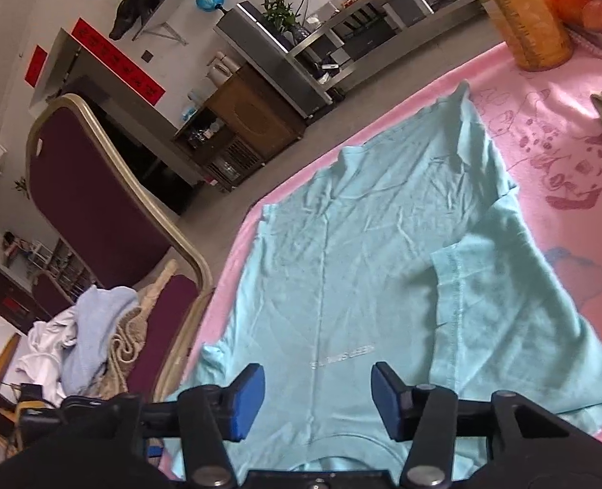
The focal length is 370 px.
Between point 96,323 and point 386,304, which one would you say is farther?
point 96,323

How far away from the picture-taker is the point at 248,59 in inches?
84.27

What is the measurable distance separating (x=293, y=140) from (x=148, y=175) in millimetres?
2240

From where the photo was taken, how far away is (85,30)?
2.314m

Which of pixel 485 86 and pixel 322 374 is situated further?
pixel 485 86

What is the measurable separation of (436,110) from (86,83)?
11.976ft

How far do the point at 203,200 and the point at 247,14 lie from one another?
1784 mm

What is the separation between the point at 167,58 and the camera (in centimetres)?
241.5

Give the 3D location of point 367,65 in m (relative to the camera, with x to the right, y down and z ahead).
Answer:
(0.401, -1.136, 2.084)

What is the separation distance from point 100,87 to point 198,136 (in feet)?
4.787

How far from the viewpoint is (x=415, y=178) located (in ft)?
1.271

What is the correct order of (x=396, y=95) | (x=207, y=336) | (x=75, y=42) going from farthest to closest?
(x=75, y=42)
(x=396, y=95)
(x=207, y=336)

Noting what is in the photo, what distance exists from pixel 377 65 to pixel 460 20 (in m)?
0.628

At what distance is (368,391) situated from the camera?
24.4 centimetres

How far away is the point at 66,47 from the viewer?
8.397 feet

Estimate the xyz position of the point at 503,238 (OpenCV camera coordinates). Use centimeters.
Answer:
(14.3, -0.7, 23.1)

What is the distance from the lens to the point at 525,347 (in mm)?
175

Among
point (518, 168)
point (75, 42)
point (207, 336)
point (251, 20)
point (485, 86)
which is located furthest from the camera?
point (75, 42)

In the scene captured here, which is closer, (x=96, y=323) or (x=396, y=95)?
(x=96, y=323)

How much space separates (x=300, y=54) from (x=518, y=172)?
2184 mm

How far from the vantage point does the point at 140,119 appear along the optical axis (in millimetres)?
3075

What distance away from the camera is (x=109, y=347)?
0.459 meters

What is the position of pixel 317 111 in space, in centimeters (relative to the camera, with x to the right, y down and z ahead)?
(10.3, -90.1, 234.3)
